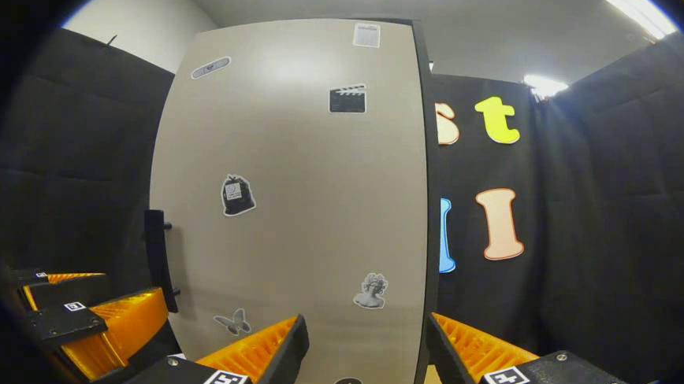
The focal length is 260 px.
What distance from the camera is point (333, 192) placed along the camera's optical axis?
29.1 cm

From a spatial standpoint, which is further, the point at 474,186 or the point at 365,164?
the point at 474,186

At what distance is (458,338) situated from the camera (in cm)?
9.9

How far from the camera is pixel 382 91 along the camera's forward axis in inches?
12.10

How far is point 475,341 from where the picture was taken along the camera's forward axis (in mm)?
90

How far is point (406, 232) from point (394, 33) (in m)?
0.346

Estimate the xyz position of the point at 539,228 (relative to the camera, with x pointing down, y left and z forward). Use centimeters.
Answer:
(14.5, -73.1, 71.6)

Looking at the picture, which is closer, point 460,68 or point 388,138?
point 388,138

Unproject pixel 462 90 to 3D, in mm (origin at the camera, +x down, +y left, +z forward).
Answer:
(-562, -555, 1007)

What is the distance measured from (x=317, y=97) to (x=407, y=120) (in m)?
0.120

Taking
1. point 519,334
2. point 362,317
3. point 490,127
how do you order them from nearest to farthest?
point 362,317, point 519,334, point 490,127

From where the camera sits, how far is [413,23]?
0.324 metres

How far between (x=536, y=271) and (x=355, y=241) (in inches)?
32.62

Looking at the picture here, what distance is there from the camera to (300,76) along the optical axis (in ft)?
0.998

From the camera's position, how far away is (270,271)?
274 mm

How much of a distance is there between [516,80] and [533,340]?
56.82 inches

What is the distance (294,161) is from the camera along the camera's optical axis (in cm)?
29.1
